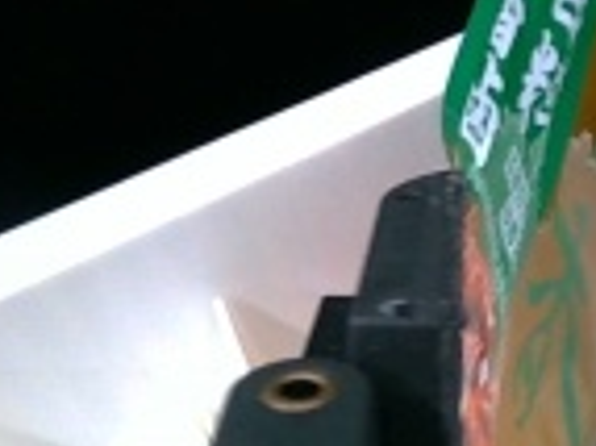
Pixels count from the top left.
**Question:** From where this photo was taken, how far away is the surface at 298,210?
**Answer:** Approx. 268 mm

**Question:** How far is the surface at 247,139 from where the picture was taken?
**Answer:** Approx. 416 mm

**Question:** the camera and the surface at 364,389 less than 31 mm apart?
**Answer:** No

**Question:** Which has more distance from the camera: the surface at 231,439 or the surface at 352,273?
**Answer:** The surface at 352,273

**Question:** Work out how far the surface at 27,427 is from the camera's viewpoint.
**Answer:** Approx. 286 mm

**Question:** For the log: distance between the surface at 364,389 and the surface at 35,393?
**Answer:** Approx. 226 mm

